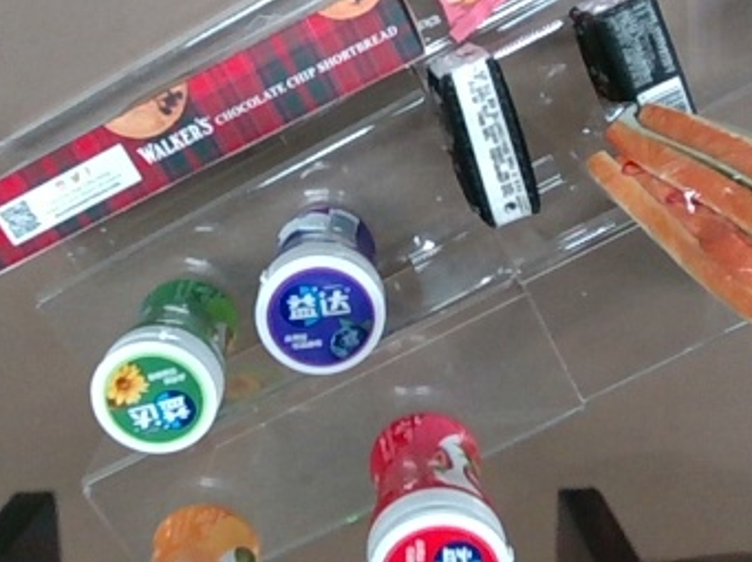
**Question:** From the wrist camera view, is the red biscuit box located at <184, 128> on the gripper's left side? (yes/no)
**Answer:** Yes

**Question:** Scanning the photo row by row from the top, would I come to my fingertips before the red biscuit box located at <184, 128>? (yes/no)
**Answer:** No.

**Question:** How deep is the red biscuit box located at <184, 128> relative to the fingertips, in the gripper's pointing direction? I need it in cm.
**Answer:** Something like 25.1 centimetres.

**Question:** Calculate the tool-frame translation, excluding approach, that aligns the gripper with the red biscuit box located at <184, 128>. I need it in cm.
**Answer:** It's 7.8 centimetres left and 5.8 centimetres up.

